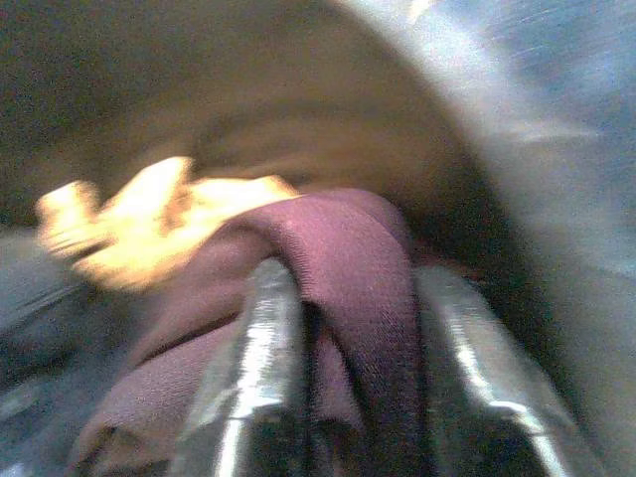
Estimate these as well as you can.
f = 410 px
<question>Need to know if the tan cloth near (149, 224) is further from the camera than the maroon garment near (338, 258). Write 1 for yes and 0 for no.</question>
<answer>1</answer>
